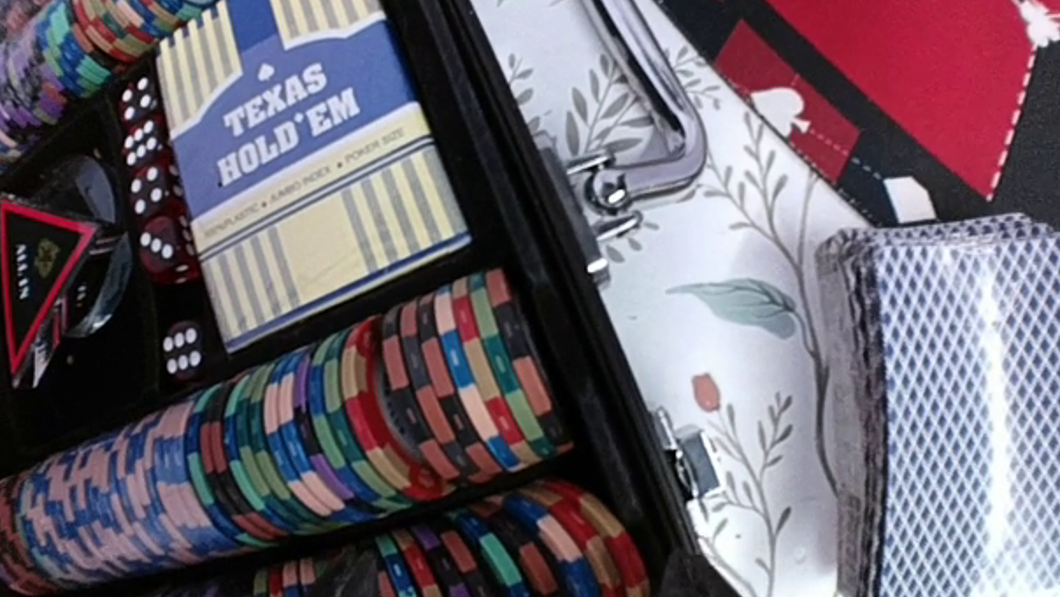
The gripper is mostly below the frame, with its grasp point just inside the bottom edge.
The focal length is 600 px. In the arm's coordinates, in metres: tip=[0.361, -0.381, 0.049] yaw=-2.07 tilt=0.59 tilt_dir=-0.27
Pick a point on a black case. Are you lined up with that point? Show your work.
Black case: pixel (113, 383)
Where the gripper would land: (529, 566)
Error right in the image ≈ -0.128 m
Error up in the image ≈ 0.028 m
Image right, in the arm's axes = (cos(yaw), sin(yaw)) = (cos(-2.07), sin(-2.07)) = (-0.479, -0.878)
Image up, in the arm's axes = (-sin(yaw), cos(yaw)) = (0.878, -0.479)
Move = error right × image right + error up × image up = -0.128 × (-0.479, -0.878) + 0.028 × (0.878, -0.479) = (0.086, 0.099) m
Target = tip + move = (0.361, -0.381) + (0.086, 0.099) = (0.447, -0.282) m
Length of the move = √(0.086² + 0.099²) = 0.131 m
Lined up (within 0.02 m)? 0.131 ≥ 0.02, so no
